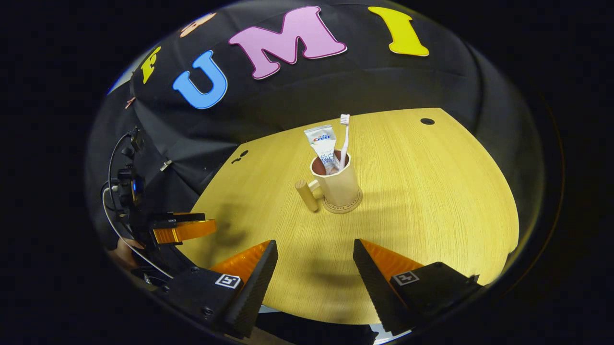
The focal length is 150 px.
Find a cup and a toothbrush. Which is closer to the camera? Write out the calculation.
Cup: pixel (342, 192), depth: about 26.7 cm
Toothbrush: pixel (344, 115), depth: about 23.0 cm
Comparison: 23.0 < 26.7
Closer to the camera: toothbrush
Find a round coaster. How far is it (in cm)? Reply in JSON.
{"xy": [333, 209], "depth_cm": 30.4}
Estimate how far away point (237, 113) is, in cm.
60.6
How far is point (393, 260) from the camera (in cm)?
8.7
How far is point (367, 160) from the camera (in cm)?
37.6
